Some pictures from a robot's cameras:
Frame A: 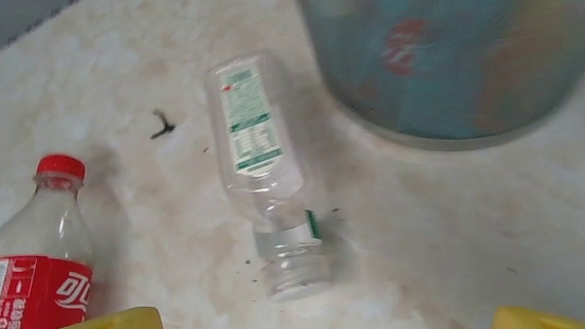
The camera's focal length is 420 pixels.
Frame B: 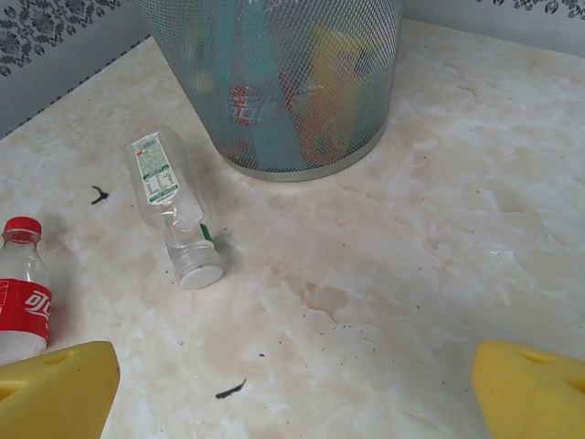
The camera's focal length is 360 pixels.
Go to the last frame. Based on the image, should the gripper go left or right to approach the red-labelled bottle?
left

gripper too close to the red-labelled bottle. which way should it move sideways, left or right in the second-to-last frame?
right

